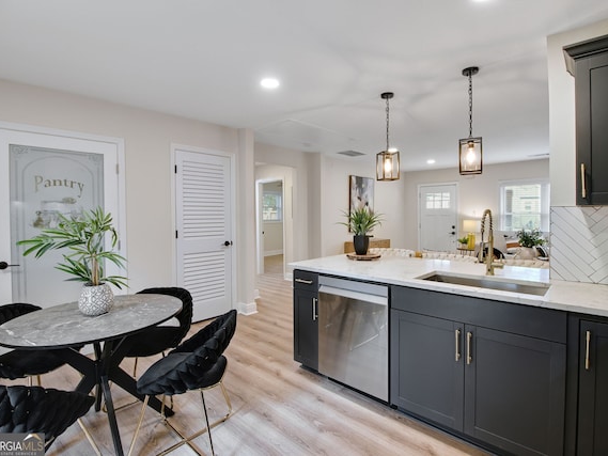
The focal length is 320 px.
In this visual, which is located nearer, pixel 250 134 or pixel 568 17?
pixel 568 17

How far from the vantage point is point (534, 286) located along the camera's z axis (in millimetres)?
1988

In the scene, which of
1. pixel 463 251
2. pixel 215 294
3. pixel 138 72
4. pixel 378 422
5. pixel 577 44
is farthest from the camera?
pixel 463 251

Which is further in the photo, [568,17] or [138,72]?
[138,72]

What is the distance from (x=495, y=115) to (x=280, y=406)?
12.9ft

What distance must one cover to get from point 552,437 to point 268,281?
5.46 metres

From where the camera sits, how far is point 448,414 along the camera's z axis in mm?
1906

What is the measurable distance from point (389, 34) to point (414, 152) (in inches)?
167

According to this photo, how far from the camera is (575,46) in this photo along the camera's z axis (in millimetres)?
1713

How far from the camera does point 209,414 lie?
2250 mm

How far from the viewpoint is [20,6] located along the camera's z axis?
6.19 ft

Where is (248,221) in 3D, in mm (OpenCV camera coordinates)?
(-745, -85, 4426)

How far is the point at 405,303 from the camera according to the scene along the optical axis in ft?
6.82

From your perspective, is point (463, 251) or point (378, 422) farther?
point (463, 251)

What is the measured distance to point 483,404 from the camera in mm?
1763

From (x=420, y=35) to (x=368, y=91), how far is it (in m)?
0.99

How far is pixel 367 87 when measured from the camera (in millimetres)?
2983

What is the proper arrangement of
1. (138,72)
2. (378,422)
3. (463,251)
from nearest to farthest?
(378,422), (138,72), (463,251)

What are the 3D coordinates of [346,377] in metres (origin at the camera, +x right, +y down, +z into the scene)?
(0.33, 1.13, 2.44)

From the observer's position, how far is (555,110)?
2039 mm

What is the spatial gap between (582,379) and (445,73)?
2.35 m

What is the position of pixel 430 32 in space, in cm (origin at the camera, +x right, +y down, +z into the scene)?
(82, -127, 207)

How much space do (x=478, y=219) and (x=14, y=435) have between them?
8.25 meters
